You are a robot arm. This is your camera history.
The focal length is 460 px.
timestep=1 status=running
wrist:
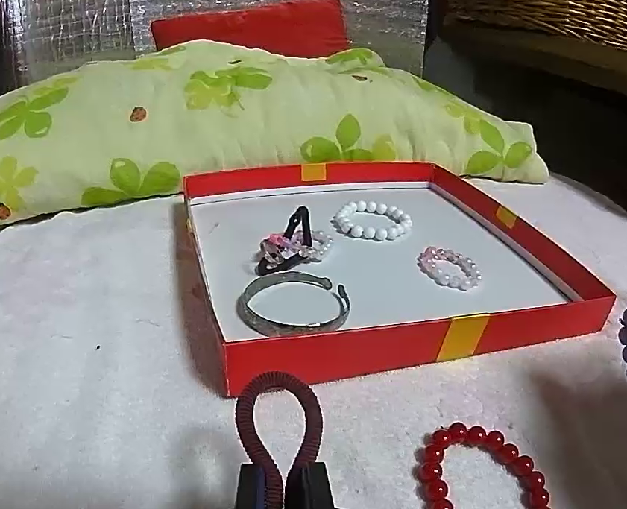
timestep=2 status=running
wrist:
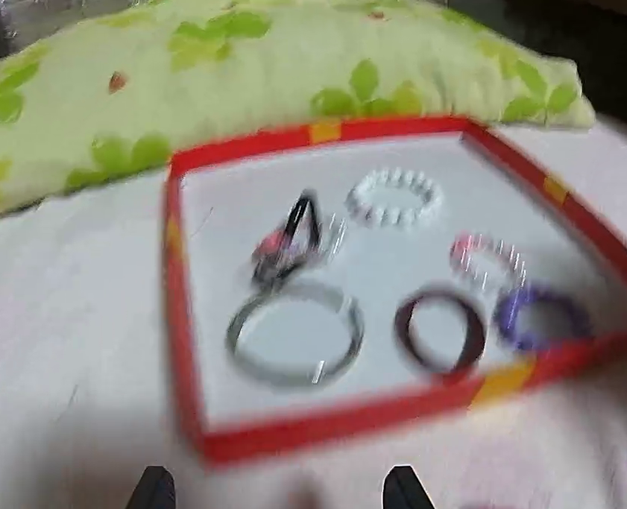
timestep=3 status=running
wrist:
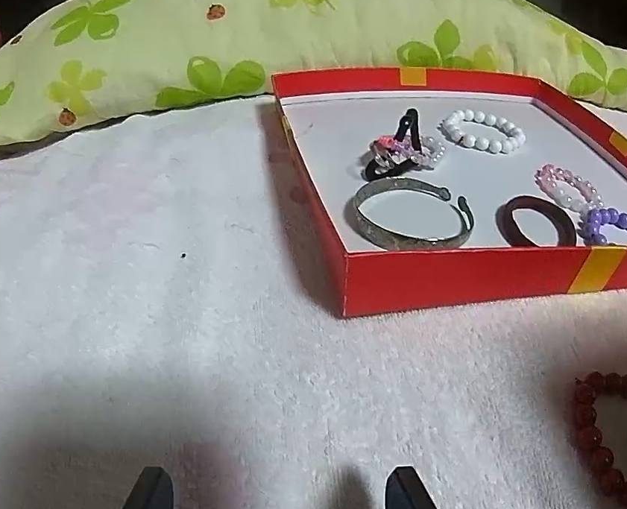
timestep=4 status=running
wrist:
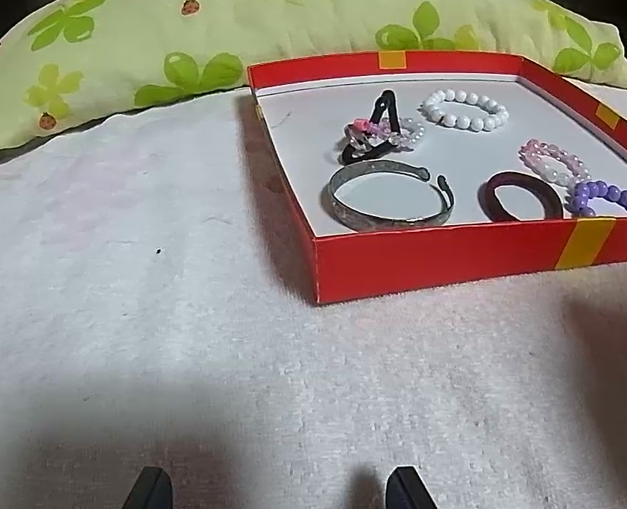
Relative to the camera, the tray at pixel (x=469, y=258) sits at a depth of 17.9 cm.
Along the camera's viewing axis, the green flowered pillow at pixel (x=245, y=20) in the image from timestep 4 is 39.1 cm out.
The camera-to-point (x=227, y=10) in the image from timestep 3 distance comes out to 39.9 cm.
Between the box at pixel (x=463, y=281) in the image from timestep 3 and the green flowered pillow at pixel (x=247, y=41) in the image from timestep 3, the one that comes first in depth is the box.
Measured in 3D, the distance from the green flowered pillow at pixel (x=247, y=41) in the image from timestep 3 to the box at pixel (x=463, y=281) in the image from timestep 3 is 32.6 cm.
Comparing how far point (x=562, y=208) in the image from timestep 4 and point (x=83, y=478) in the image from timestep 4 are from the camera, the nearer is point (x=83, y=478) in the image from timestep 4.
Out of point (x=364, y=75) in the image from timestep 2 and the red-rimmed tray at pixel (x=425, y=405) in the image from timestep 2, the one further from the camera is point (x=364, y=75) in the image from timestep 2.
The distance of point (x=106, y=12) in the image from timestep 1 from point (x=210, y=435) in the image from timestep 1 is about 101.9 cm.
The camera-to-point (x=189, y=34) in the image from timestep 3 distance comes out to 39.2 cm.
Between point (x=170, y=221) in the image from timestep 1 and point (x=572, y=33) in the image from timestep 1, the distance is 75.1 cm.
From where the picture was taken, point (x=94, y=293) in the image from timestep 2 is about 26.4 cm away.
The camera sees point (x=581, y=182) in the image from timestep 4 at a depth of 23.8 cm.
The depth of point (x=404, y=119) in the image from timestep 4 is 30.3 cm.
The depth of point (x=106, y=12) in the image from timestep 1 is 86.0 cm.
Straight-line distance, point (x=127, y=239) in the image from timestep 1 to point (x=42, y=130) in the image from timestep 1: 18.8 cm.
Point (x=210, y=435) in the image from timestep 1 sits 18.9 cm from the camera.
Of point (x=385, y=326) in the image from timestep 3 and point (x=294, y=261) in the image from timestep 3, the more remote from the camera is point (x=294, y=261) in the image from timestep 3.
